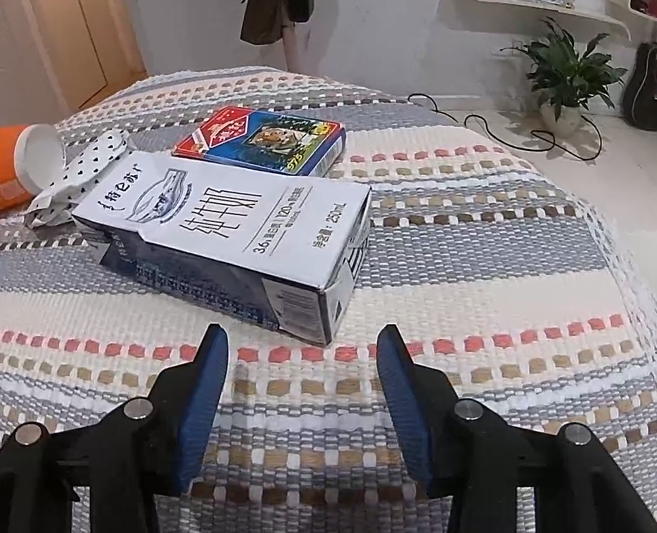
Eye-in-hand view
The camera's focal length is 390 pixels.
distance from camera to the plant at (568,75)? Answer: approx. 1.233 m
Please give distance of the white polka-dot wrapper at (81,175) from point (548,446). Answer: approx. 0.257 m
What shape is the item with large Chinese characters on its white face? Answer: A rectangular box
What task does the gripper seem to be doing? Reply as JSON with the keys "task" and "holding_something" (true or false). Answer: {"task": "possibly getting ready to pick up an item from the cloth-covered surface", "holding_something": false}
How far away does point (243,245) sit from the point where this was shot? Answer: approx. 0.136 m
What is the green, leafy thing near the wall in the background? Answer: A potted plant
